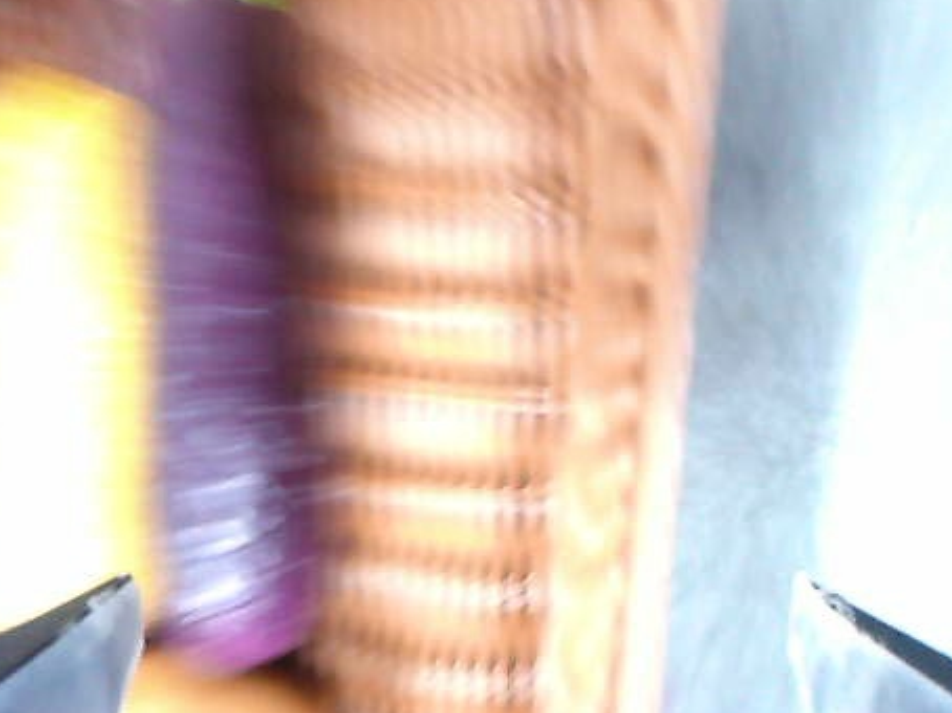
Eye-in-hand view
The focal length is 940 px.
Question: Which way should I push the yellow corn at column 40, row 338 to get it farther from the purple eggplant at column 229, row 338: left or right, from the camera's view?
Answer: left

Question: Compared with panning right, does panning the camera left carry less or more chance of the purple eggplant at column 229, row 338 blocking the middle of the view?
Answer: more

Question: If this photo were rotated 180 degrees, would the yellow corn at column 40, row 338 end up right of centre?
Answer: yes

